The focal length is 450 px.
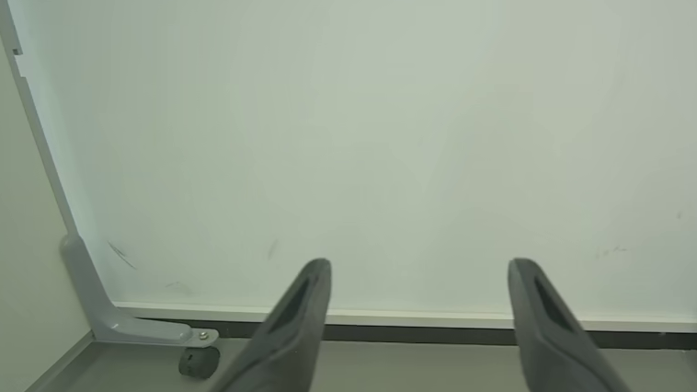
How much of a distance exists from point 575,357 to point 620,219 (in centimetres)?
68.9

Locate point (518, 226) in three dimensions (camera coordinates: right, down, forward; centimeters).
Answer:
(27.0, 4.7, 67.7)

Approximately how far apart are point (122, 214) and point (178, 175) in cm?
12.5

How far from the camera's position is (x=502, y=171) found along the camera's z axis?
65.1 cm

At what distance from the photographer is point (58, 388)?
73.2 cm

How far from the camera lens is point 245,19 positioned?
2.078 ft

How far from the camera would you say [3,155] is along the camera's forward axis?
2.029ft

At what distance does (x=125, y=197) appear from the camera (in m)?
0.753

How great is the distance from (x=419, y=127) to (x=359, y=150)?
0.311 ft

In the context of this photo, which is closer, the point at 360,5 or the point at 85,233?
the point at 360,5

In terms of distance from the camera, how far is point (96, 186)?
0.753 meters

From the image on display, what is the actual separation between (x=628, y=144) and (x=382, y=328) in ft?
1.643

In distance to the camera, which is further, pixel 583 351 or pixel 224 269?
pixel 224 269

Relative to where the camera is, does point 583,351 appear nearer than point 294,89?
Yes

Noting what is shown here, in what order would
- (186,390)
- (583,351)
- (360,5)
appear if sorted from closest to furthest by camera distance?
1. (583,351)
2. (360,5)
3. (186,390)

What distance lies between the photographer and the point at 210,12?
2.092 feet

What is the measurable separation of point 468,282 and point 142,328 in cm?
53.9

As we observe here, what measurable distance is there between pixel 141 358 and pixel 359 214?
457 mm

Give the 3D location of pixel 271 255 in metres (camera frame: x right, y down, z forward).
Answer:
(-0.123, 0.099, 0.756)

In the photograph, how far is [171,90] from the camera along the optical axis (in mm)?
682

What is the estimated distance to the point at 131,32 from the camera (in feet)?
2.170

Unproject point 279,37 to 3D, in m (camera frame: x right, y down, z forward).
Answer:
(-0.087, -0.206, 0.635)

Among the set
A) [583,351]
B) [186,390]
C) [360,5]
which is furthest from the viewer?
[186,390]
